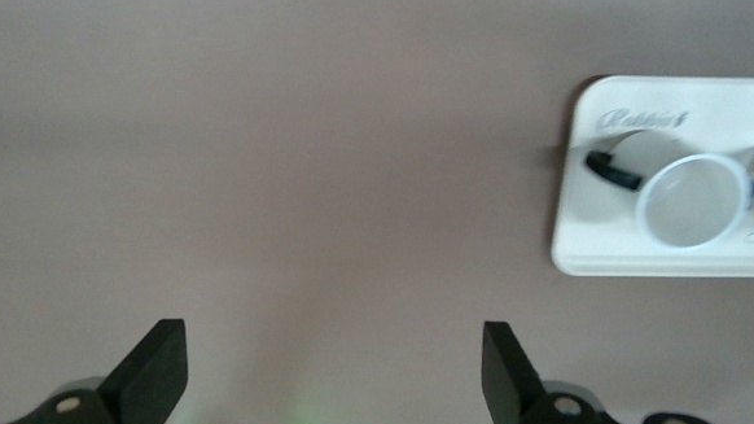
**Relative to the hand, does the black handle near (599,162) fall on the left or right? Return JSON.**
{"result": "right"}

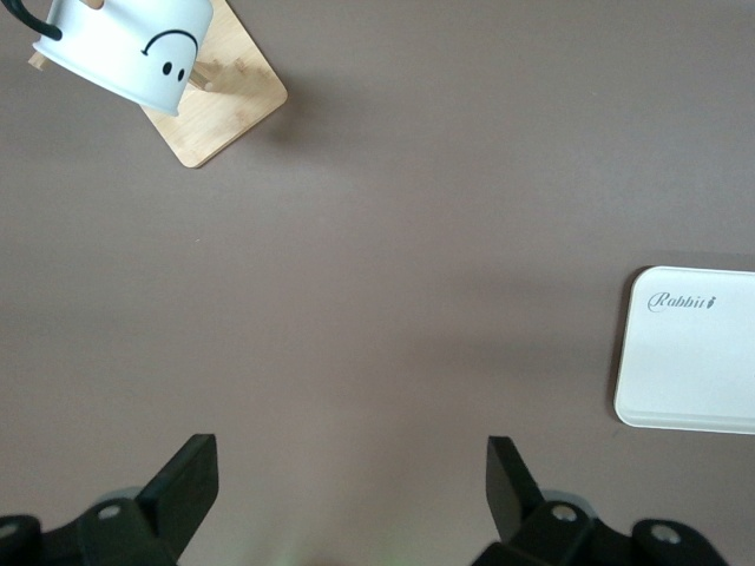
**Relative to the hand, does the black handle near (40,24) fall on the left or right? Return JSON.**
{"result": "left"}

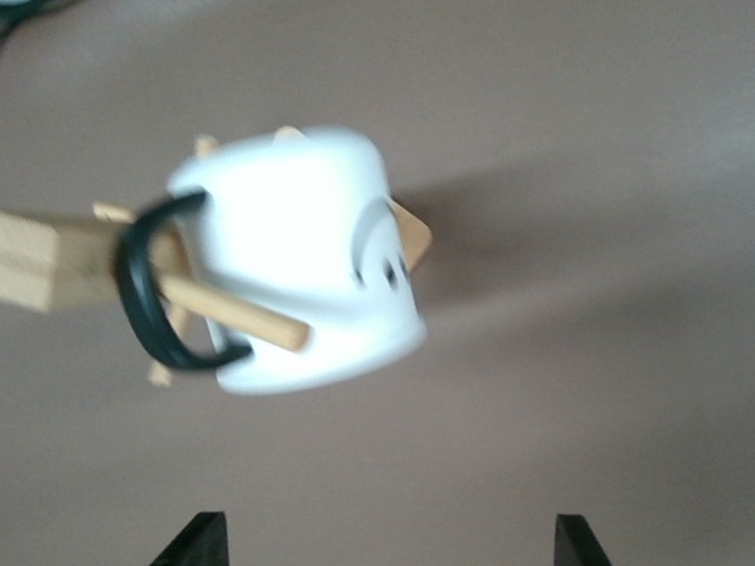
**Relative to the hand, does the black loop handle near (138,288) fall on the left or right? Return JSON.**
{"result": "left"}

